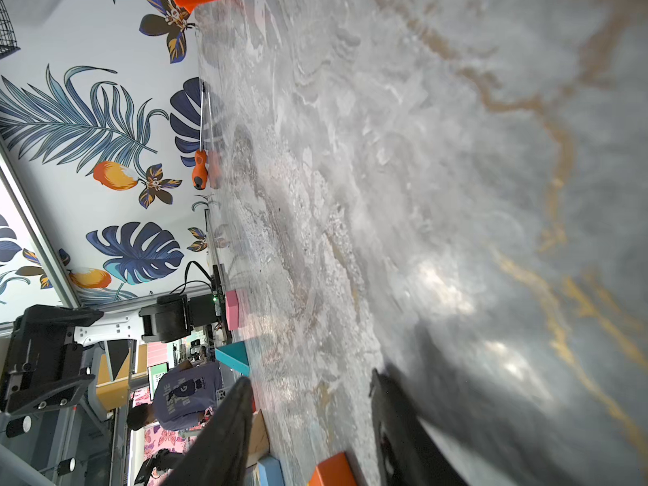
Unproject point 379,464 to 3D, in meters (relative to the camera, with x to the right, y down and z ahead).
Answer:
(0.018, 0.070, 0.094)

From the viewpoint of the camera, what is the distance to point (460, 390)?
6.4 centimetres

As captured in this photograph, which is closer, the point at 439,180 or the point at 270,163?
the point at 439,180

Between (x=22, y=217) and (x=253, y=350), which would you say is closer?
(x=253, y=350)

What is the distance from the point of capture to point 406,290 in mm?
78

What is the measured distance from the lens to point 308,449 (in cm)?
17.6

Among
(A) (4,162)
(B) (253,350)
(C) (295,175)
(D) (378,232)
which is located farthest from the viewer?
(A) (4,162)

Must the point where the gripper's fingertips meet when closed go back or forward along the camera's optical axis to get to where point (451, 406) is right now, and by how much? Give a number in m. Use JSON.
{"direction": "back", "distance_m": 0.029}

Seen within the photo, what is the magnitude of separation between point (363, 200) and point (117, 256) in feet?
2.916

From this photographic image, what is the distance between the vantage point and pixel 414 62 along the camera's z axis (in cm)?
6.6

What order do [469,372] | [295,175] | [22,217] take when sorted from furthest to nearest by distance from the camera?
[22,217]
[295,175]
[469,372]

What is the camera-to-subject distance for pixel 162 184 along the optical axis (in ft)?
2.232

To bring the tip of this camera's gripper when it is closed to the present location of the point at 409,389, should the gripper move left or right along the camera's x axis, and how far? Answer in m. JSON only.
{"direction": "right", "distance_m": 0.028}

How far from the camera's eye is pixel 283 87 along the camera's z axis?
14.1 centimetres

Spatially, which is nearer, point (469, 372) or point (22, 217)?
point (469, 372)

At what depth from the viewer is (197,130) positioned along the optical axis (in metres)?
0.635

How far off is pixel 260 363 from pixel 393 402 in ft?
0.792

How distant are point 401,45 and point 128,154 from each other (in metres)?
0.731

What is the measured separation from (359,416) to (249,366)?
291 millimetres

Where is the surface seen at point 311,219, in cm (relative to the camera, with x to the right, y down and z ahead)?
(-0.7, -1.1, 13.3)

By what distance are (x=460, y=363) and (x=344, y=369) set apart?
0.207 ft

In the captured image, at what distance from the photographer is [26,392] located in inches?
11.22

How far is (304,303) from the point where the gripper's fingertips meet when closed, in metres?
0.061

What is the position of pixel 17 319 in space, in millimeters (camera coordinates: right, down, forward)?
(-373, 87, 316)

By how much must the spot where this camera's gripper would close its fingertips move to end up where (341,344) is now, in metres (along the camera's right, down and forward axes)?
(0.010, -0.009, 0.021)

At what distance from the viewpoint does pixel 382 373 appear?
92mm

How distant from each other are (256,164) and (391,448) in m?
0.185
